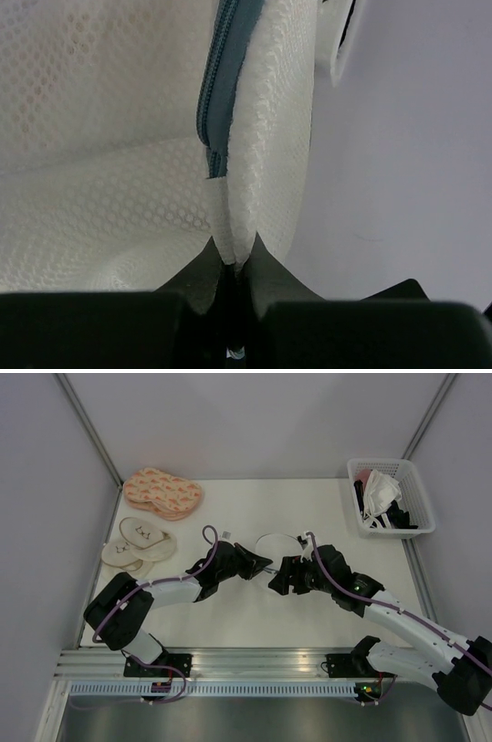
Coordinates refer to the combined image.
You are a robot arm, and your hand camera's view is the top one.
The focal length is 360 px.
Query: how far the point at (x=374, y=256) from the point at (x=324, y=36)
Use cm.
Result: 43 centimetres
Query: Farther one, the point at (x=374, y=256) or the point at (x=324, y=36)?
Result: The point at (x=374, y=256)
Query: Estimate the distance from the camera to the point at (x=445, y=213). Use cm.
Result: 65 centimetres
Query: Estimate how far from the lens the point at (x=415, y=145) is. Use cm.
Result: 65 centimetres
